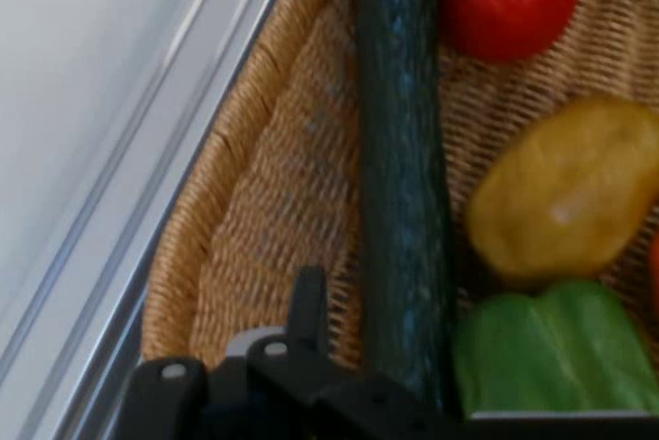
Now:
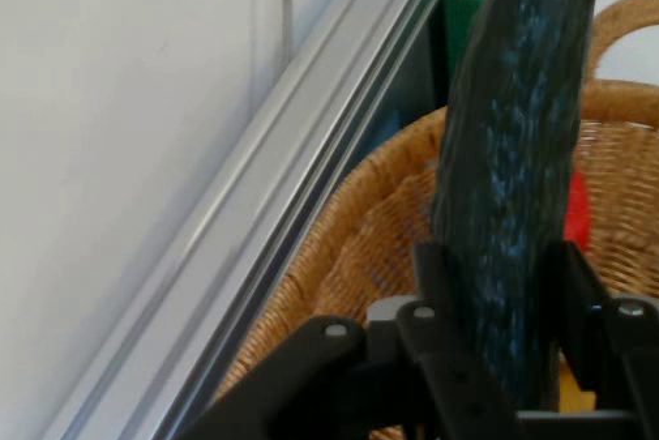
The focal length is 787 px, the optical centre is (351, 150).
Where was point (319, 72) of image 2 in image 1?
out of view
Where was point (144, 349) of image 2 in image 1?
[132, 166]
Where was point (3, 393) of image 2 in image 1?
out of view
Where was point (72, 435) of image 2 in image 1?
[70, 253]
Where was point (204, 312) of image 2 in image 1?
[189, 126]
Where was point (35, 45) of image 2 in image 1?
out of view
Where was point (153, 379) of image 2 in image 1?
[145, 193]
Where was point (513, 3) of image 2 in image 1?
moved
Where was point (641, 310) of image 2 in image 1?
on the gripper
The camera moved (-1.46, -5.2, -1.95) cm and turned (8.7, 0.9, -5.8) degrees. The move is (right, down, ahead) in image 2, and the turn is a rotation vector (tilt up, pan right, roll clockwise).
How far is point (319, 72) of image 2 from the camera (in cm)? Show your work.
In image 1: out of view, so can't triangulate
Estimated depth ≈ 59.2 cm
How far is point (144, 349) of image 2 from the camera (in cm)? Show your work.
In image 1: (132, 166)
Lens distortion: small
Corrected for the turn = (132, 166) rotated by (-8.7, -0.9, 5.8) degrees = (109, 264)
Disparity in y = 264 - 349 = -85 px
Pixels from centre = 264 - 150 = 114 px
Depth = (focal length × move down - pixels from centre × move ahead) / disparity = (787 × (-5.2) - 114 × (-1.95)) / (-85) = (-4092.4 - (-222.3)) / (-85) = -3870.1 / (-85) = 45.5 cm
